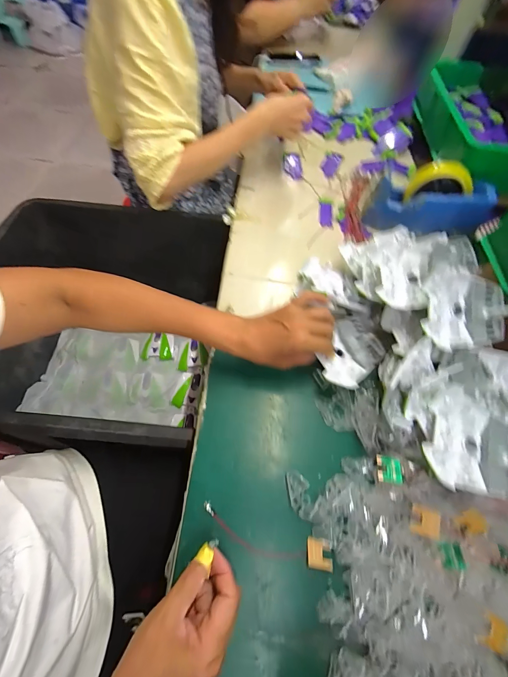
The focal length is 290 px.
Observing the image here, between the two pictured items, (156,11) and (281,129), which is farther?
(281,129)

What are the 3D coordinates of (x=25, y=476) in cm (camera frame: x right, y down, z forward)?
(-30.2, 18.1, 37.6)

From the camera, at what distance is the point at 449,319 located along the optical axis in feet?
1.276

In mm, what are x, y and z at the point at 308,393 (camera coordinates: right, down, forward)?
(74, 77, 413)

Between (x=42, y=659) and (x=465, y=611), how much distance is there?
0.424m

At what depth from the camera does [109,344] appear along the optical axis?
79.1 cm

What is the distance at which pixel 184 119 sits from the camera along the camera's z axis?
48.6cm

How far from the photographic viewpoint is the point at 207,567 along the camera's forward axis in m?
0.273

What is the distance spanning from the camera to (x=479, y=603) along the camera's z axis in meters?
0.289

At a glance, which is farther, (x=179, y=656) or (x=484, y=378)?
(x=484, y=378)

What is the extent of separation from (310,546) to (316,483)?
6.4cm

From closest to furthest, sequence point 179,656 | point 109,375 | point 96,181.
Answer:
1. point 179,656
2. point 109,375
3. point 96,181

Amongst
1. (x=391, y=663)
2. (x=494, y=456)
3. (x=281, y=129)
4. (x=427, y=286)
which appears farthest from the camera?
(x=281, y=129)

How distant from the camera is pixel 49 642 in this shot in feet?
1.005

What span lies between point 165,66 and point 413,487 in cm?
66.7

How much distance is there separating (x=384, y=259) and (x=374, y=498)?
0.992 ft

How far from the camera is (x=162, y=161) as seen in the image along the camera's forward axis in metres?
0.474

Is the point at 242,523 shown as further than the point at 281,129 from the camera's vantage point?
No

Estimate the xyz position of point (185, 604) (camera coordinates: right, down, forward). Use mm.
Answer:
(-60, 230, 253)

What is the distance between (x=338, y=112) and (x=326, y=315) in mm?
743

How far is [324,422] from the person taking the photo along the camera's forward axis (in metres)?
0.401

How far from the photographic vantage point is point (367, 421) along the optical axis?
39.0 centimetres

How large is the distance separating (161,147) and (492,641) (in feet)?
2.372
